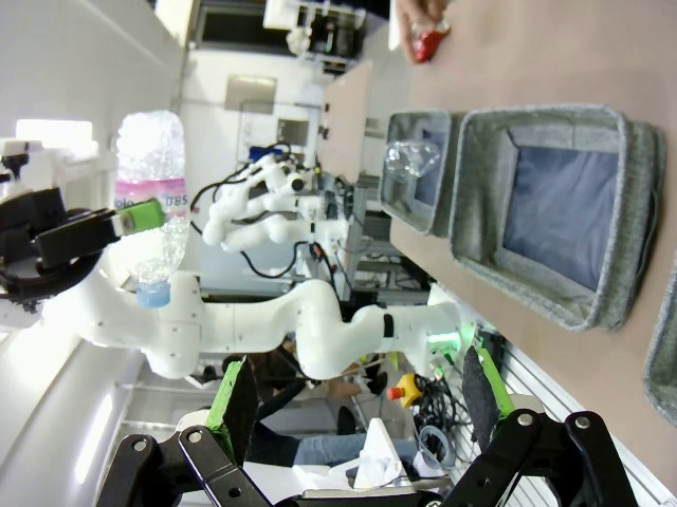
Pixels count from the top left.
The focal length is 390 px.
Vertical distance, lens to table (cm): 37.6
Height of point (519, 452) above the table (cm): 31.1
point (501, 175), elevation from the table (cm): 1.8
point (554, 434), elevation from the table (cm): 29.3
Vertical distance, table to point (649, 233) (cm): 2.2
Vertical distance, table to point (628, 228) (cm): 5.3
